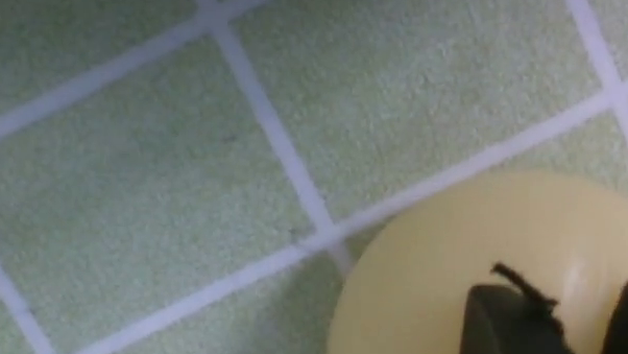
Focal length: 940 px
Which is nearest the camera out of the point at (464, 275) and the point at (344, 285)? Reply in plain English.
Should be the point at (464, 275).
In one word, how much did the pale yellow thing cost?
Unknown
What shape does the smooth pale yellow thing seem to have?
The part in view has a rounded, curved outline.
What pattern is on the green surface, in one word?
Grid
